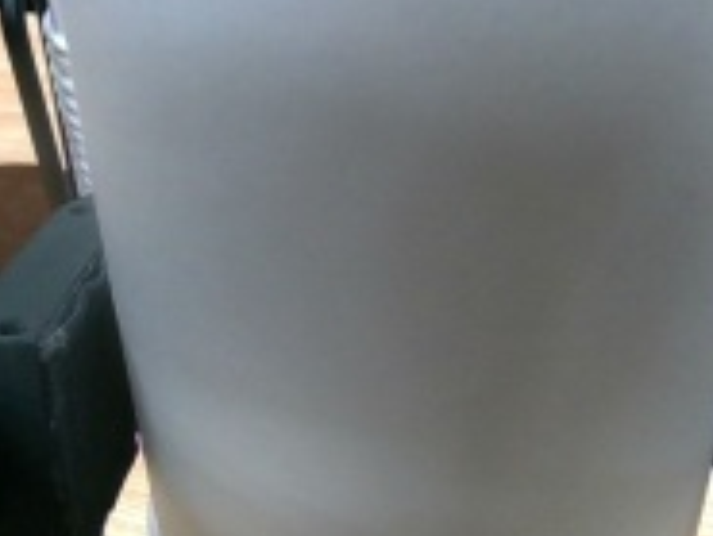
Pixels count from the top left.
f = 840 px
[request] Which of point (248, 337) and point (1, 13) is the camera farther from?
[reply] Looks like point (1, 13).
[request] For this image, determine the depth of the white paper cup at (433, 179).
[reply] I'd estimate 4.8 centimeters.
[request] Tell me the distance from the viewpoint to point (341, 71).
[reply] Close to 4.4 centimeters.
[request] Tell me how far into the scene point (441, 79) sits, measured from the camera.
[reply] Roughly 4.4 centimeters from the viewpoint.
[request] Based on this photo, what's the distance between the white paper cup at (433, 179) and point (248, 337)?
[reply] My estimate is 1.8 centimeters.
[request] How far into the scene is point (213, 514), counting from the camera?
[reply] Approximately 7.2 centimeters.
